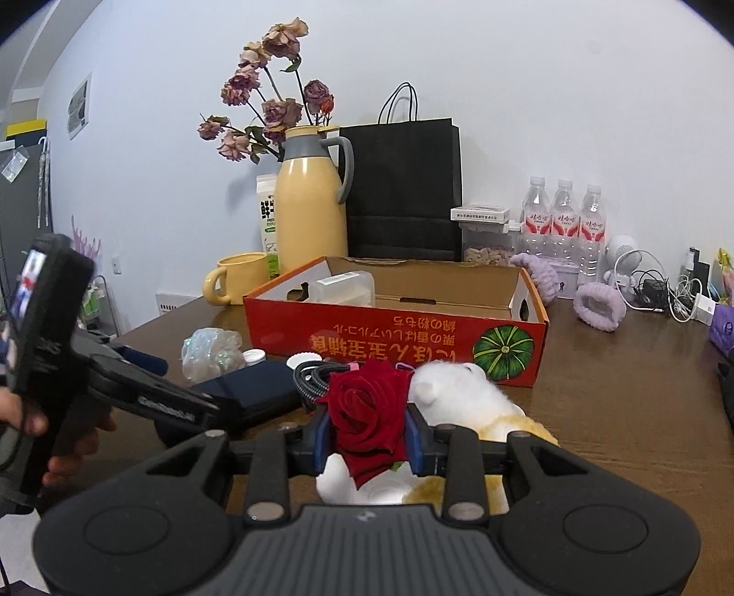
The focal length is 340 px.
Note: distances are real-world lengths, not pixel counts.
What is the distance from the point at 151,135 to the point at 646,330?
1605 millimetres

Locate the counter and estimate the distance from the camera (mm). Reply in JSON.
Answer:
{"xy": [642, 413], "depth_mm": 250}

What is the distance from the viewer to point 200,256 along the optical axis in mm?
1081

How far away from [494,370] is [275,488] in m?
0.29

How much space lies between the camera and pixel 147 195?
3.558 ft

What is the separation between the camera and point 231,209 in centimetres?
95.4

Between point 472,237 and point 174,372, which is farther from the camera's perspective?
point 472,237

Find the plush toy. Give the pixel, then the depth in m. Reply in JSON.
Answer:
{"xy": [459, 390], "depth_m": 0.203}

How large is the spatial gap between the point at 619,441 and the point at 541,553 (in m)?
0.27

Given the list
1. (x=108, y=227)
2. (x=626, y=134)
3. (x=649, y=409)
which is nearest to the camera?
(x=649, y=409)

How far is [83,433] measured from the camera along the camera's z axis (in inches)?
6.15

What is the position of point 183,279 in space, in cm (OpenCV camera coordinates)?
(-71.2, -19.8, 116.7)

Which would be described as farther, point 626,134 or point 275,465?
point 626,134

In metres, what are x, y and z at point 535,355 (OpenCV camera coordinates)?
(0.158, 0.024, 0.295)

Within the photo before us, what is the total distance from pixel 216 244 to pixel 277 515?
113.6 cm

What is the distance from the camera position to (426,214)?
0.63 m

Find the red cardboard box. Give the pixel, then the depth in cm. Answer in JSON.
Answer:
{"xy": [395, 335], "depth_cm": 33.3}

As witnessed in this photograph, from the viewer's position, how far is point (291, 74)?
27.69 inches

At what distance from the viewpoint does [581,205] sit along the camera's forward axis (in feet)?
1.93

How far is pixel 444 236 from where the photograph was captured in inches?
24.98
